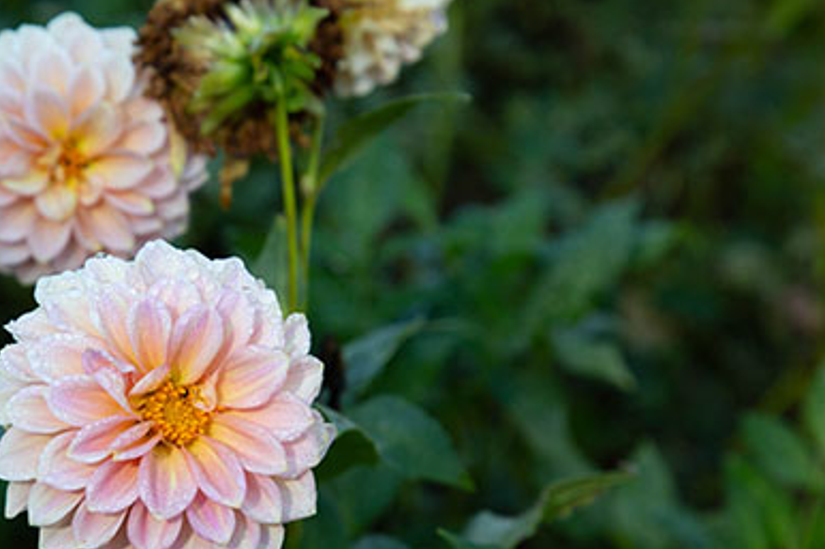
the yellow flower center near (x=174, y=413), width
A rough figure will do. Answer: 2 cm.
If you measured straight from the green stem near (x=289, y=206) to the yellow flower center near (x=174, y=413) with a ruler, what would you get? A rough figure will do. Answer: 9 cm.
